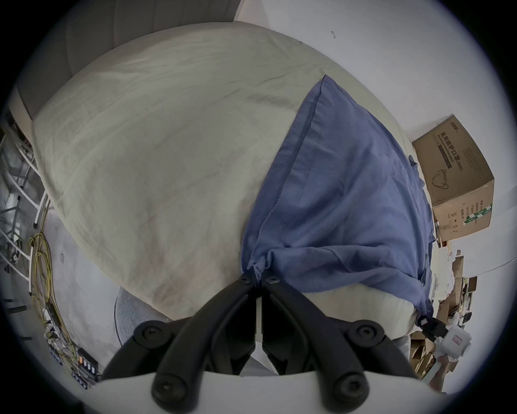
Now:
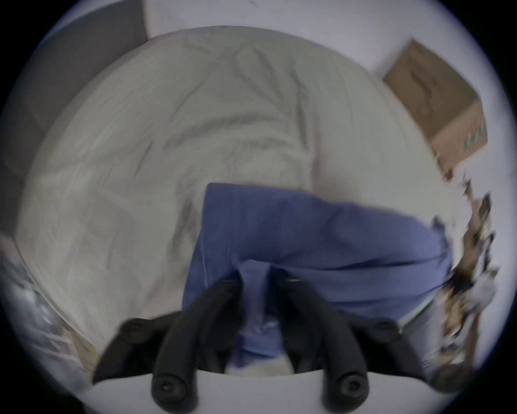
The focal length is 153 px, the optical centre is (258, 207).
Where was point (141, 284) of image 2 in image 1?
[188, 172]
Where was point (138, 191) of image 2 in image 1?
[220, 111]
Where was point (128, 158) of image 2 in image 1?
[216, 90]
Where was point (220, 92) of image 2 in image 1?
[295, 86]
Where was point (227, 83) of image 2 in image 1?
[300, 84]
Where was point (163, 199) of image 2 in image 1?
[241, 125]
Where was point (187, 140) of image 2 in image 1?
[267, 102]
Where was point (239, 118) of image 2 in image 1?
[306, 109]
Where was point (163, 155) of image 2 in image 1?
[247, 101]
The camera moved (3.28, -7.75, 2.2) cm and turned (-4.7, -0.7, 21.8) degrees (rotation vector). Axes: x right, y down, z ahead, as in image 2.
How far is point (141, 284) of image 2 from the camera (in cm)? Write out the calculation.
Same point in image 1: (188, 172)
Lens distortion: too large to triangulate
Depth by eye ≈ 9.1 cm
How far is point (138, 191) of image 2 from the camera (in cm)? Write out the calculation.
Same point in image 1: (220, 111)
Lens distortion: too large to triangulate
Depth by eye ≈ 11.3 cm
